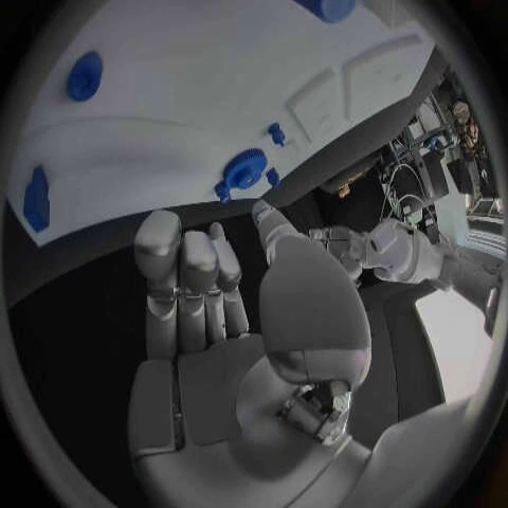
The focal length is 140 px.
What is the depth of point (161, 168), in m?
0.10
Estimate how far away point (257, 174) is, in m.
0.18
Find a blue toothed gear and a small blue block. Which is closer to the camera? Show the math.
Blue toothed gear: at (246, 169), depth ≈ 16.5 cm
Small blue block: at (272, 177), depth ≈ 22.3 cm
Depths: 16.5 < 22.3
Closer: blue toothed gear
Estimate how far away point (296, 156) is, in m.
0.22
